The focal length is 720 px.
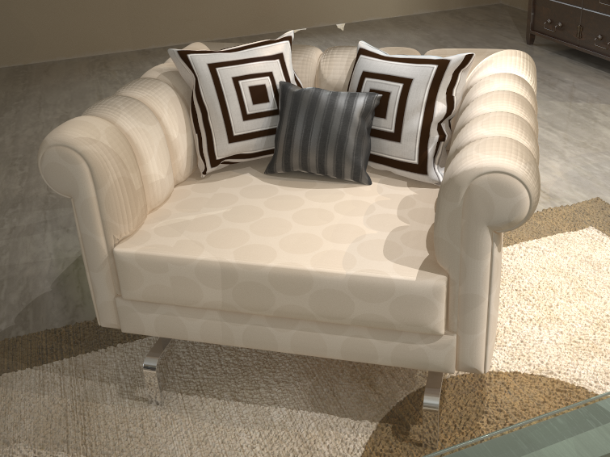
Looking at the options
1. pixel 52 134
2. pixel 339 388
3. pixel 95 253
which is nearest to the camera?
pixel 52 134

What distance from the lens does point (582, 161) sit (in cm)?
229

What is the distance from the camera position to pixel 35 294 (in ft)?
5.90

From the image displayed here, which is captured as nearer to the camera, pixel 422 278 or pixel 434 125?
pixel 422 278

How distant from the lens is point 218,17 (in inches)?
154

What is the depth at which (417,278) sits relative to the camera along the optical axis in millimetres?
1136

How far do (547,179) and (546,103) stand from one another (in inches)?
28.4

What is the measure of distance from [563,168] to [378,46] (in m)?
1.68

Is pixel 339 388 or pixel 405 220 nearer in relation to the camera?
pixel 405 220

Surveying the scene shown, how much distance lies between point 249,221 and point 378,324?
31cm

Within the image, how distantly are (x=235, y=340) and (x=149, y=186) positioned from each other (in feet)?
1.09

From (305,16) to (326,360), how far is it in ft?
9.85

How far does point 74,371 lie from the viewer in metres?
1.51

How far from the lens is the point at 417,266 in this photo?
3.81 ft

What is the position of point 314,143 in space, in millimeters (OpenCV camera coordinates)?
(19, -167, 1391)

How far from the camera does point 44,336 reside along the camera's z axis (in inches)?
64.0

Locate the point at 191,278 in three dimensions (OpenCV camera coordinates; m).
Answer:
(-0.19, 0.08, 1.25)

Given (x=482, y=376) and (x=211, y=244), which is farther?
(x=482, y=376)

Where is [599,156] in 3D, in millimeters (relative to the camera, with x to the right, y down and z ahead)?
(973, -238, 2318)

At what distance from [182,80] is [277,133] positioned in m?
0.25

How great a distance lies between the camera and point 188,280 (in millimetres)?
1256

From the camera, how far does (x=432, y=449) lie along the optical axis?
4.15ft

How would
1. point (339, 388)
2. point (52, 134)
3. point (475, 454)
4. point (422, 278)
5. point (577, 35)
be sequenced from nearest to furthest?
point (422, 278), point (52, 134), point (339, 388), point (577, 35), point (475, 454)
